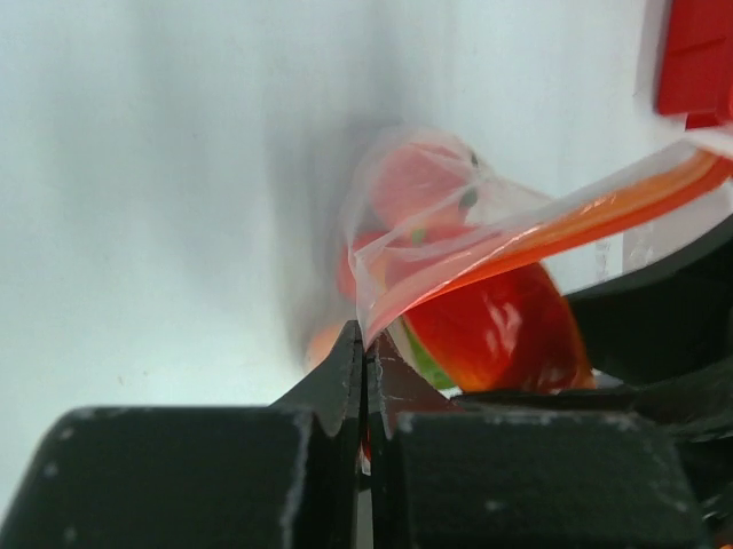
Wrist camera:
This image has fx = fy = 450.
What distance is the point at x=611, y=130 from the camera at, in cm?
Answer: Estimated at 43.3 cm.
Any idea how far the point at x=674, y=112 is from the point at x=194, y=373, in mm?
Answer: Straight line: 510 mm.
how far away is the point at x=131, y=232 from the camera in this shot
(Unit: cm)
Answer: Looks like 26.6 cm.
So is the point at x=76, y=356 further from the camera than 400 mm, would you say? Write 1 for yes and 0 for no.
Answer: 0
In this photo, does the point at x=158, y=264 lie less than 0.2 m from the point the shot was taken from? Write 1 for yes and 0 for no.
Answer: 0
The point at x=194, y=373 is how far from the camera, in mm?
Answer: 296 mm, roughly.
